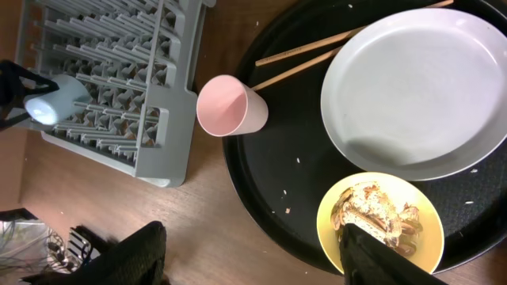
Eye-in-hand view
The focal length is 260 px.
Shifting the plate near <414, 100> onto where the bowl near <402, 191> is means going, along the camera's axes, 2.4 centimetres left, 10.1 centimetres down and 1.5 centimetres back.
the on-screen vertical direction for getting the bowl near <402, 191> to the pink cup is up
In the frame, the bowl near <402, 191> relative to the pink cup is on the right.
